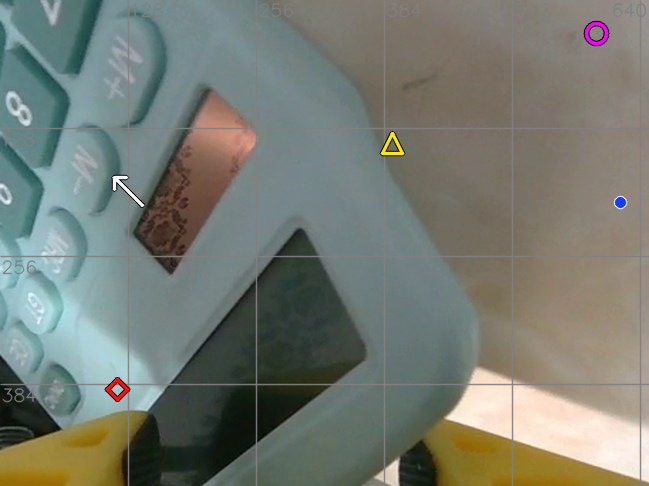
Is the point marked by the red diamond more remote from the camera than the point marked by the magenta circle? Yes
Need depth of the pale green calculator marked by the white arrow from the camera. 9 centimetres
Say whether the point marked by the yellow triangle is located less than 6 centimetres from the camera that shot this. No
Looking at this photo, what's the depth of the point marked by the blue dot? 8 centimetres
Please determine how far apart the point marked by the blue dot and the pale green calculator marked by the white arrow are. 8 centimetres
